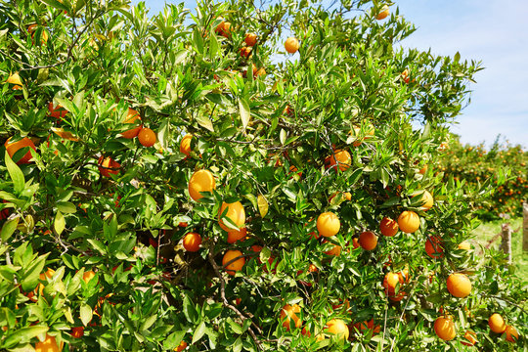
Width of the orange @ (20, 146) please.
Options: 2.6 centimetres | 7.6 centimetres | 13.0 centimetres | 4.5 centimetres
7.6 centimetres
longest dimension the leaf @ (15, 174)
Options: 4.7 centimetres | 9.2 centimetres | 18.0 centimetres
9.2 centimetres
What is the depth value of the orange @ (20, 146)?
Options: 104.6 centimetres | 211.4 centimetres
104.6 centimetres
